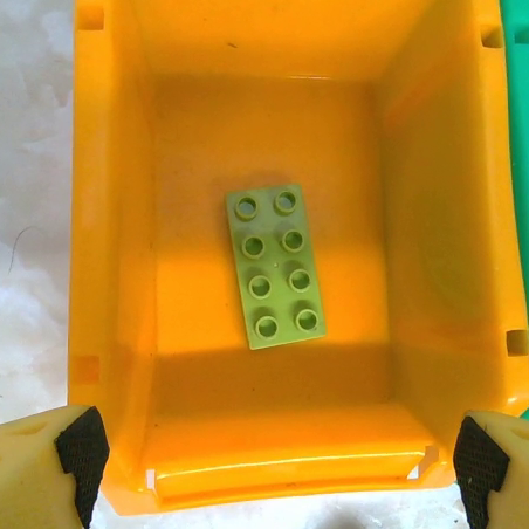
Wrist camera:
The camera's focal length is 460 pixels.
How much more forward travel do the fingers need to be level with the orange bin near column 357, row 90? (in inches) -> 5.9
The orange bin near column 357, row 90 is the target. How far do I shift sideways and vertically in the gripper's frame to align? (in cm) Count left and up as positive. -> -3.5, 5.1
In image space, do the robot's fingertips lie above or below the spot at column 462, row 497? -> above
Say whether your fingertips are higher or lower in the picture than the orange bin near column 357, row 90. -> lower
